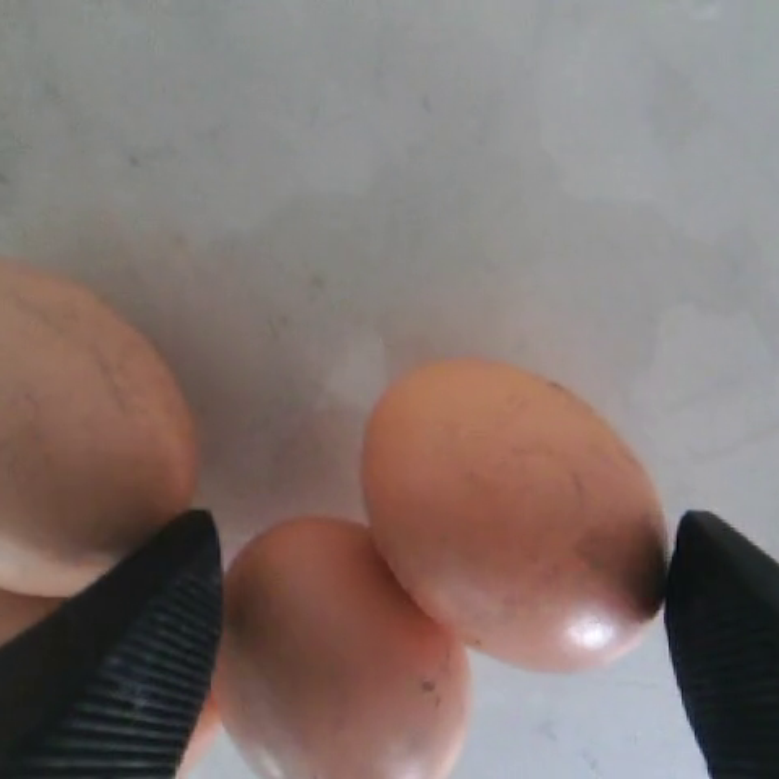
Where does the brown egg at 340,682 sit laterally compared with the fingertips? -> Left: 1.6 cm.
